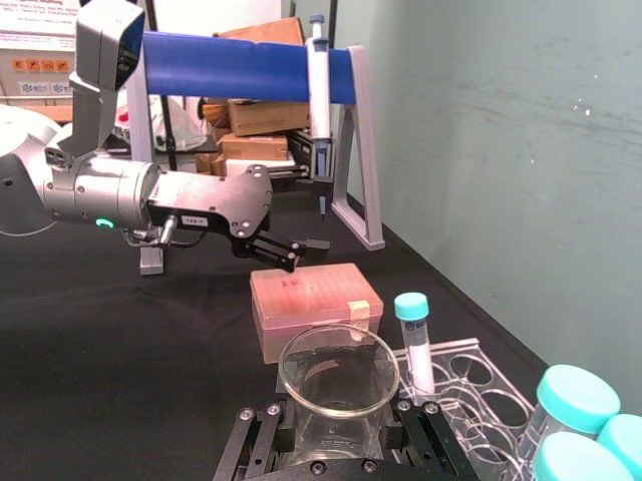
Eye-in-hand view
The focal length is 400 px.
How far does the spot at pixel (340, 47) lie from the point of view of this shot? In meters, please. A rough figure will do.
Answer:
1.65 m.
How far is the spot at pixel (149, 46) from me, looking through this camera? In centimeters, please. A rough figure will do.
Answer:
43 cm.
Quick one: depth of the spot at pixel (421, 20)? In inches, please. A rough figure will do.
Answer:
44 in.
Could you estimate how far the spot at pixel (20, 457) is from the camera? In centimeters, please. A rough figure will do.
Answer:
27 cm.
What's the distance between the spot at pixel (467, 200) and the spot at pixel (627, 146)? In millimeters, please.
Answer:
393 mm.
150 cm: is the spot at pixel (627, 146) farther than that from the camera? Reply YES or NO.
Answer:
NO.
